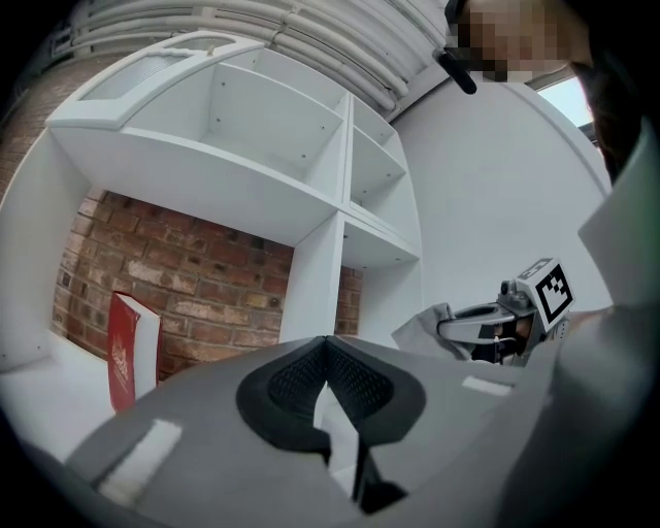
In terms of distance to the camera, which is greater: pixel column 365, row 306 or pixel column 249, row 301? Answer: pixel column 365, row 306
How distant is pixel column 352, row 246 from pixel column 365, row 306? I need it in cm. Answer: 24.8
Say the depth of pixel column 456, row 241. I need it in cm. Answer: 58.7
Is it the case that pixel column 352, row 246 lies farther from the camera than pixel column 376, row 264? True or false? Answer: false
If you measured straight from pixel column 376, row 264 to pixel column 249, row 301 with a ruler, what would you get? I need it in cm. Answer: 40.2
How far is pixel column 234, row 231 from where the picture was taken? I need it in cm. Answer: 43.4
Tell me how far into the scene pixel column 249, row 273 sits, measured from the camera. I need it in cm. Answer: 43.9
Any idea how far pixel column 249, row 273 is from pixel column 234, row 231? I need it in cm. Answer: 13.9
